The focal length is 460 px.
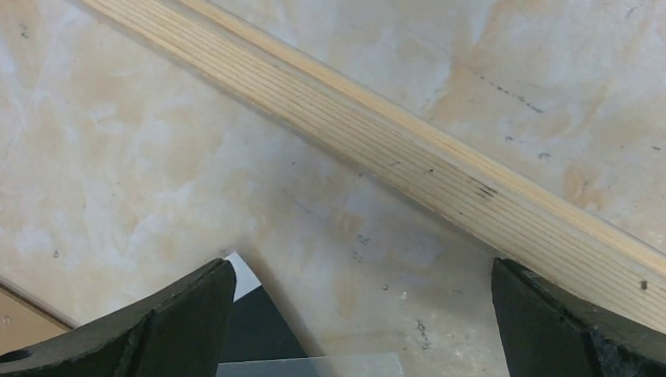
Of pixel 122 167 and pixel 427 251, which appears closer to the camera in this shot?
pixel 427 251

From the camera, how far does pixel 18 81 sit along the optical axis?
214mm

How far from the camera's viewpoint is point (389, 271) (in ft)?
0.53

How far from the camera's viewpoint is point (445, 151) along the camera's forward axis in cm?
14.8

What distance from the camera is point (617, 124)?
0.13 m

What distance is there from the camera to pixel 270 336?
17.9 cm

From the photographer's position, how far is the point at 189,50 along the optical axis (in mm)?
179

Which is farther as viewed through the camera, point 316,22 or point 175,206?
point 175,206

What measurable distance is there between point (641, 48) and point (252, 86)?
0.412 ft

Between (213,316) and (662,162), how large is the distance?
0.449 ft

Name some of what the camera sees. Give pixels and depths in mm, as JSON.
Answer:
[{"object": "wooden rail", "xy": [415, 161], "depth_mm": 152}]

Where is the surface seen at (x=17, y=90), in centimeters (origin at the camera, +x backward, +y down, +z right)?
(-21.5, -4.4, -14.2)

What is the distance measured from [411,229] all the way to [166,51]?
116mm

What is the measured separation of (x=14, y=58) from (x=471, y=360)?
23.1 centimetres

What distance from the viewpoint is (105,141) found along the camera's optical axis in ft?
0.66

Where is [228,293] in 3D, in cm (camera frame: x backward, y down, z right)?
(-14.3, 3.3, -3.2)

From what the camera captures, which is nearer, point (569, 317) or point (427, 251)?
point (569, 317)

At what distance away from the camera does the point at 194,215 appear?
0.620ft
